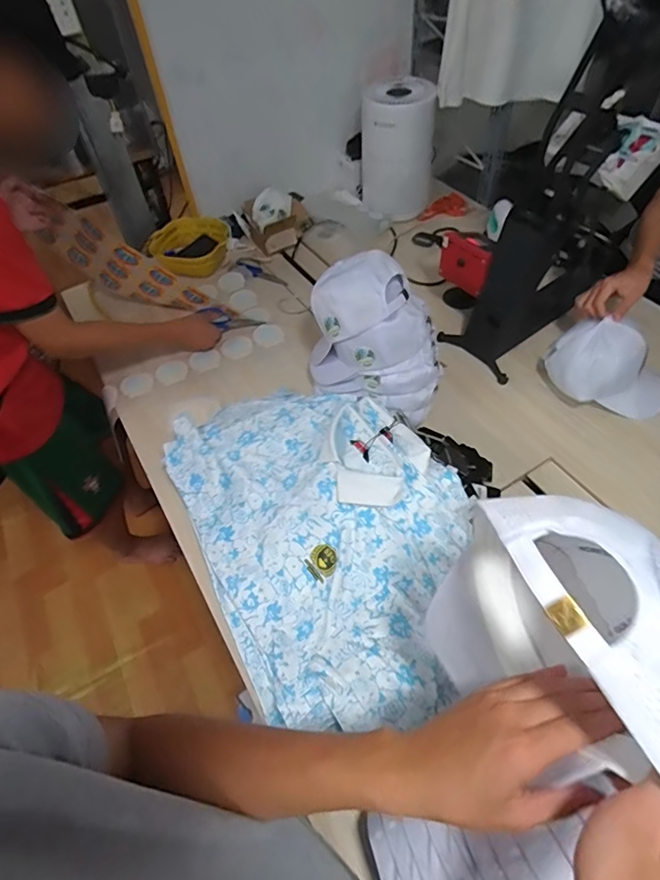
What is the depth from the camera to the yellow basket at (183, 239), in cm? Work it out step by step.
Opposite edges: (146, 247), (228, 247)
Physical span across the view ≈ 22.7 cm
Span in pixels = 228 - 146 = 82 px
Focal length ≈ 490 px
Depth = focal length × physical span / span in pixels = 490 × 22.7 / 82 = 135.6 cm
